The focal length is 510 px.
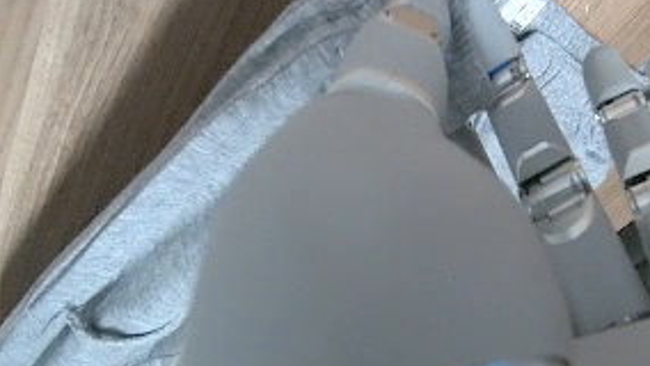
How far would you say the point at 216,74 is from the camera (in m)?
0.29

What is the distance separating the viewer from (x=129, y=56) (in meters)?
0.27

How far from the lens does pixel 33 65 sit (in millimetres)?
271

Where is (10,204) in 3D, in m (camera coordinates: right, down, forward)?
(-0.162, 0.012, 0.339)

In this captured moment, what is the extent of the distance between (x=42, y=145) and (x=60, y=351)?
111 mm

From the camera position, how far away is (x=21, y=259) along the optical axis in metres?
0.38

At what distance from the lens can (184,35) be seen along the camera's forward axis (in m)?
0.27

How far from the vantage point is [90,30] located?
10.27 inches

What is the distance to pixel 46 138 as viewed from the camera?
1.000ft

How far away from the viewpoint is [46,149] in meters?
0.31

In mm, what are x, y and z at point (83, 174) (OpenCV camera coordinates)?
(-125, -3, 331)

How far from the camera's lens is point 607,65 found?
12.6 centimetres

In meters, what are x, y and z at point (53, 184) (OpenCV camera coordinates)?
(-0.139, 0.002, 0.332)
